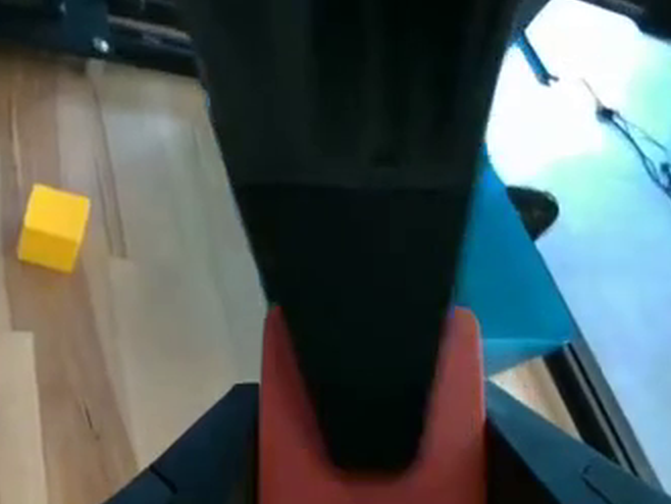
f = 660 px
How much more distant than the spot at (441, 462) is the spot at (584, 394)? ~40.3 cm.
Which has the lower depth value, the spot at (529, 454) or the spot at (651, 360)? The spot at (529, 454).
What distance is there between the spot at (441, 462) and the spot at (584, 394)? ~44.2 cm.
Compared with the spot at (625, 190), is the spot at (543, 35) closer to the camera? Nope.
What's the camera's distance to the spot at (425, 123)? ~6.4 cm.
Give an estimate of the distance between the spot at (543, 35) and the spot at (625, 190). ~95.3 cm.
